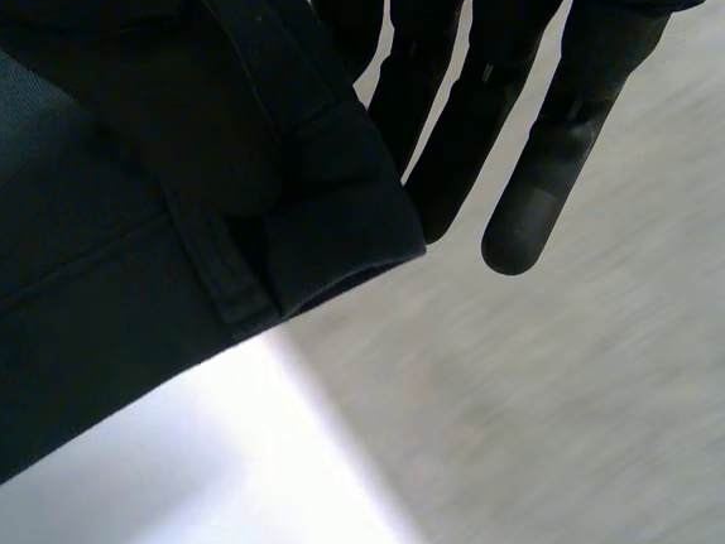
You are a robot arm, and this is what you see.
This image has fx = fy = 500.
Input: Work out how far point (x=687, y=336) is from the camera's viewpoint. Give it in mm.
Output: Estimated at 502 millimeters.
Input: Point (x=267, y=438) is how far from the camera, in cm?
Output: 50.3 centimeters.
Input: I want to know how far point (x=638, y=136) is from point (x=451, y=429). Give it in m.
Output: Roughly 0.371 meters in a straight line.
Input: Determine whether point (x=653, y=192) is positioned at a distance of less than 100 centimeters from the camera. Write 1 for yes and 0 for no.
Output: 1
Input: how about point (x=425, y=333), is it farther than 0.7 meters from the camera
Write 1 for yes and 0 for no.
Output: 0
